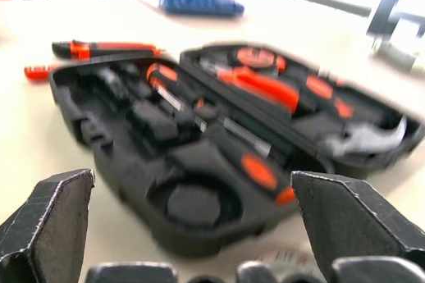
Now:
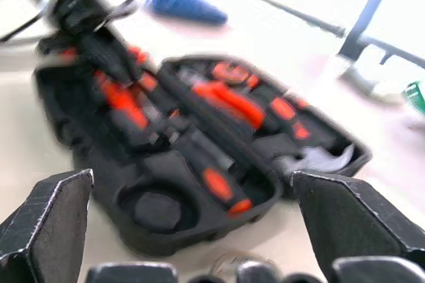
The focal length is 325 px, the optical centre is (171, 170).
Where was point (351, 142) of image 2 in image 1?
[402, 114]
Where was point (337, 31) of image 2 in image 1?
[363, 11]
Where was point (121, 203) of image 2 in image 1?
[152, 199]
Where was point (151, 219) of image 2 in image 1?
[187, 215]
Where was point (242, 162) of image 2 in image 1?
[283, 146]
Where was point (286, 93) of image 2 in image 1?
[319, 71]
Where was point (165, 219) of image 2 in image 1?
[203, 213]
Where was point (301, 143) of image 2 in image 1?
[346, 120]
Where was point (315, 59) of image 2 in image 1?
[342, 40]
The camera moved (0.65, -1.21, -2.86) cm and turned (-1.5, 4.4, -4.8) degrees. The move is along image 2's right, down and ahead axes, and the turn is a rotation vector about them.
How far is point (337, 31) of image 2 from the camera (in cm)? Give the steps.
Same point in image 1: (363, 11)
Lens distortion: small
With the camera's turn undone = (363, 11) rotated by (1.5, -4.4, 4.8) degrees = (345, 23)
Shift in x = 345 − 337 = 8 px, too small to triangulate
Depth ≈ 83.7 cm
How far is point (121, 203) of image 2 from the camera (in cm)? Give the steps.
Same point in image 1: (152, 199)
Lens distortion: small
With the camera's turn undone = (152, 199) rotated by (1.5, -4.4, 4.8) degrees = (125, 188)
Shift in y = 188 − 203 = -15 px
Pixels from centre = 188 − 170 = 18 px
Depth = (focal length × move down − pixels from centre × move ahead) ÷ shift = (325 × (-1.21) − 18 × (-2.86)) ÷ (-15) = (-393.25 − (-51.48)) ÷ (-15) = -341.77 ÷ (-15) = 22.8 cm
